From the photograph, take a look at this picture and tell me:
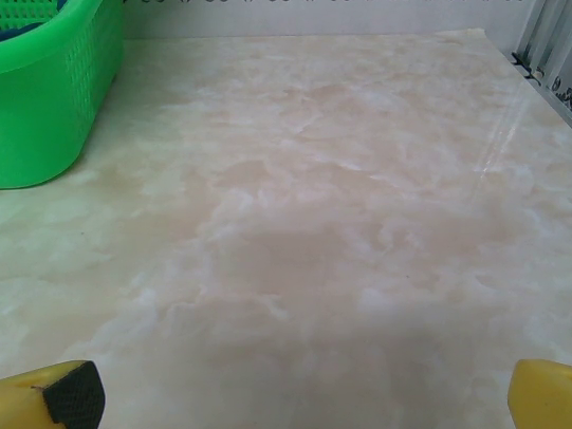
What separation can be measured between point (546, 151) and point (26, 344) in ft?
1.11

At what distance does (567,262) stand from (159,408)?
0.723 feet

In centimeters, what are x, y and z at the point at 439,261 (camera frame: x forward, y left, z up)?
(22.3, -8.4, -2.6)

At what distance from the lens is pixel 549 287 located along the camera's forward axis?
0.686ft

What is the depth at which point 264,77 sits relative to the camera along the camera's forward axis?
368 millimetres

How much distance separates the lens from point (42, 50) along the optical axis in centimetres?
19.9

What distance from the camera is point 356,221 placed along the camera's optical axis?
0.803ft

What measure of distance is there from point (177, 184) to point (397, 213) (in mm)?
139

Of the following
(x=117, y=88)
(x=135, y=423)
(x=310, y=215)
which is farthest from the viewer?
(x=117, y=88)

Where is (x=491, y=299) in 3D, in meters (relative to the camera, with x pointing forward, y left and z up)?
(0.205, -0.104, -0.043)

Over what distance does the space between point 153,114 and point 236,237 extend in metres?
0.15

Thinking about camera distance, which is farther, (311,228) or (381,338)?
(311,228)

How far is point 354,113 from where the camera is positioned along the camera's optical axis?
32.7cm

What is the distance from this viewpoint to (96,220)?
0.25 metres

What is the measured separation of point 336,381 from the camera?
0.582 feet

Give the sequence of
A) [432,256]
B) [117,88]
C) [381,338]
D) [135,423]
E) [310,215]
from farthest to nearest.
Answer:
[117,88]
[310,215]
[432,256]
[381,338]
[135,423]

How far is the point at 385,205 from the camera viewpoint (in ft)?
0.83

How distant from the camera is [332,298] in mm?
207

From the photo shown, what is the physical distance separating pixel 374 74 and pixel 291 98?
87mm

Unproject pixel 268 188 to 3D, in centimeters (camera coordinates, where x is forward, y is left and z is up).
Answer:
(26.6, 1.1, 1.6)

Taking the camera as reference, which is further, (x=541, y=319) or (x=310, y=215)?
(x=310, y=215)

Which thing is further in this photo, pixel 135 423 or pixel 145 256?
pixel 145 256

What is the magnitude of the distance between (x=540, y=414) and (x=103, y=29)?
0.34 m
